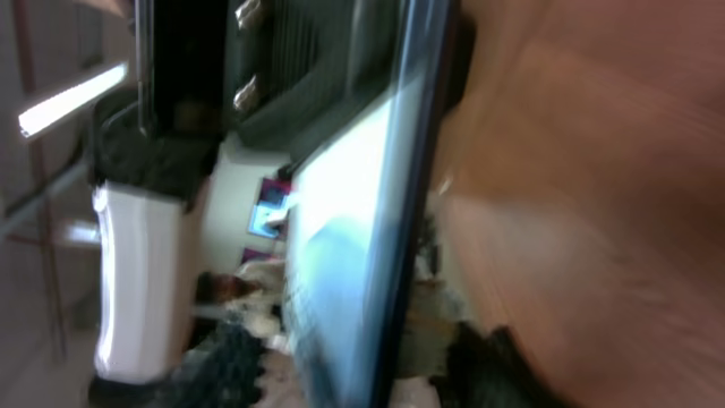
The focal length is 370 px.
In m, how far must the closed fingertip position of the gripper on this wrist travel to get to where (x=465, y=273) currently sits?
0.66

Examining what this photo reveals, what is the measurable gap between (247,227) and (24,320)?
216.8 centimetres

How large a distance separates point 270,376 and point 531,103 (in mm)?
604

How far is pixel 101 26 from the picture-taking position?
3.37 meters

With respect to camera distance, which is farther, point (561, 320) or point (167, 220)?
point (561, 320)

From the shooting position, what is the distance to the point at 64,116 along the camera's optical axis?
258.3 cm

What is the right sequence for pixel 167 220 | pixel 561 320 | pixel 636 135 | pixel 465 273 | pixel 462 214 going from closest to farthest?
pixel 167 220 → pixel 636 135 → pixel 561 320 → pixel 465 273 → pixel 462 214

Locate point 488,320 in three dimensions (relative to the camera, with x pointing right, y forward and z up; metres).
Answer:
(0.215, 0.606, -0.195)

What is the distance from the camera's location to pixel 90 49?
3352 mm

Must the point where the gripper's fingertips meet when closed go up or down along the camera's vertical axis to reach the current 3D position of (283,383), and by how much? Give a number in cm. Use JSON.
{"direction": "down", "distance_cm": 13.6}

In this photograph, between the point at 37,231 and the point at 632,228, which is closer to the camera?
the point at 632,228

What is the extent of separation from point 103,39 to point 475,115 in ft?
12.89

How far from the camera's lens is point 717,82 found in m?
0.37

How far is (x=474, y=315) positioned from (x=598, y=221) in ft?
0.92

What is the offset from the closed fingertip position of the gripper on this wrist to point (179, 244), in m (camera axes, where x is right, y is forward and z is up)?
(-0.123, 0.156, 0.006)

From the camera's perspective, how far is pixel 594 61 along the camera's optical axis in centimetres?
53.5

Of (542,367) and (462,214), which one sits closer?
(542,367)

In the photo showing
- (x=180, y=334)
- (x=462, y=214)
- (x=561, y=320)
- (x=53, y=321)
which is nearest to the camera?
(x=180, y=334)

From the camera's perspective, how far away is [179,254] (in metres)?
0.26

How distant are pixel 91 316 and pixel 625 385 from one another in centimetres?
496.0

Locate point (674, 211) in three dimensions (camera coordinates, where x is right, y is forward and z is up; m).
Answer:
(0.323, 0.372, -0.009)

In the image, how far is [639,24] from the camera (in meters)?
0.47

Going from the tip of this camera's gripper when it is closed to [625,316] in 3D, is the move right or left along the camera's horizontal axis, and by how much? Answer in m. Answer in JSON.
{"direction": "right", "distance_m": 0.287}

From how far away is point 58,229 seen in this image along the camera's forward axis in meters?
3.48

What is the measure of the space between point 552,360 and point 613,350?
0.09 meters

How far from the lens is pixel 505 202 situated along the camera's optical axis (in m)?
0.65

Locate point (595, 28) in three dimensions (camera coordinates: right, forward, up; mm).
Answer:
(358, 551, 262)
